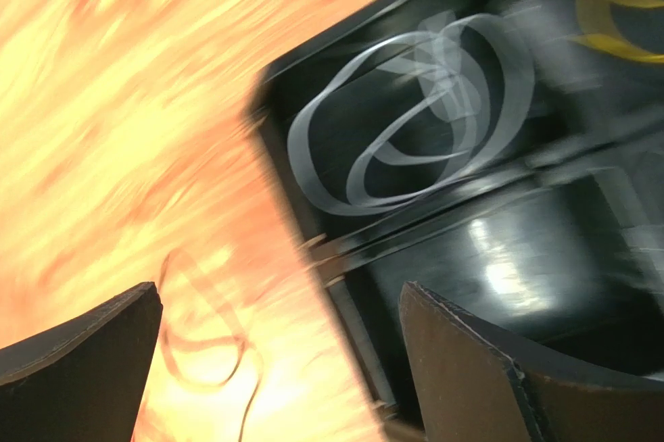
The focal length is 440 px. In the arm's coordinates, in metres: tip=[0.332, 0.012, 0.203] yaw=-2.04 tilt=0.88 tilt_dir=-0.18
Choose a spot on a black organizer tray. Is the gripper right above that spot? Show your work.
Black organizer tray: at (560, 242)
Spot straight below the gripper: (341, 261)
Error right in the picture: about 0.128 m
Error up in the picture: about 0.008 m
Picture right, in the arm's axes = (cos(yaw), sin(yaw)) = (cos(-2.04), sin(-2.04)) = (-0.452, -0.892)
Picture up, in the arm's axes = (-sin(yaw), cos(yaw)) = (0.892, -0.452)
Move = error right * picture right + error up * picture up = 0.128 * (-0.452, -0.892) + 0.008 * (0.892, -0.452) = (-0.051, -0.118) m
Goal = tip + move = (0.332, 0.012) + (-0.051, -0.118) = (0.281, -0.106) m
Distance to move = sqrt((-0.051)^2 + (-0.118)^2) = 0.129 m
Lined up (within 0.02 m)? 0.129 >= 0.02, so no
